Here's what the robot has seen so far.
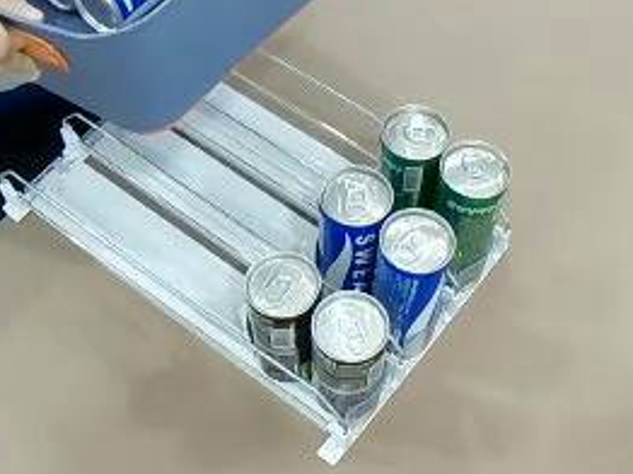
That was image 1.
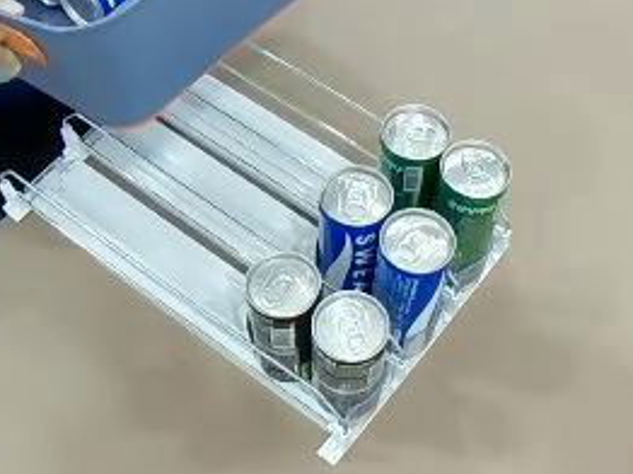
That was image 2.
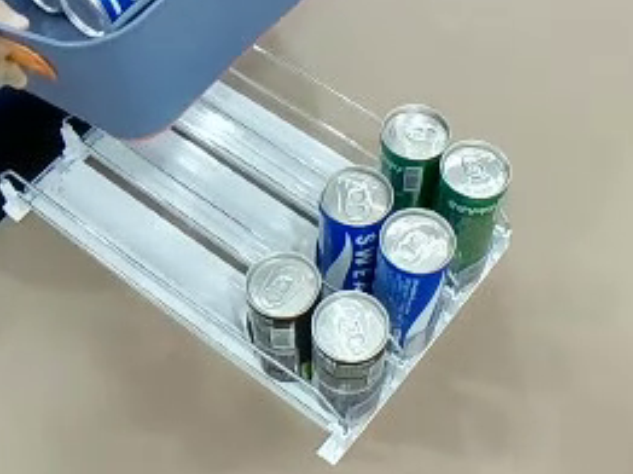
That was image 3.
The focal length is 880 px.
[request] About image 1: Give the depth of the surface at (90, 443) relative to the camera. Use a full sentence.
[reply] Measured from the camera, the surface at (90, 443) is 652mm away.
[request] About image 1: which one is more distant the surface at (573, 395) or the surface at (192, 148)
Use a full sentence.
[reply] Comparing how far the surface at (573, 395) and the surface at (192, 148) are from the camera, the farther is the surface at (192, 148).
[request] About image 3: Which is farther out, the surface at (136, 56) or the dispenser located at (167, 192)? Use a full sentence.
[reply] Between the surface at (136, 56) and the dispenser located at (167, 192), the object deeper in the scene is the dispenser located at (167, 192).
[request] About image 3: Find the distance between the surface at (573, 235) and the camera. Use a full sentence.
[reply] The depth of the surface at (573, 235) is 756mm.
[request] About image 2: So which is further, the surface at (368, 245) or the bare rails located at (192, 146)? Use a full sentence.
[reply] Of the two, the surface at (368, 245) and the bare rails located at (192, 146), the farther is the bare rails located at (192, 146).
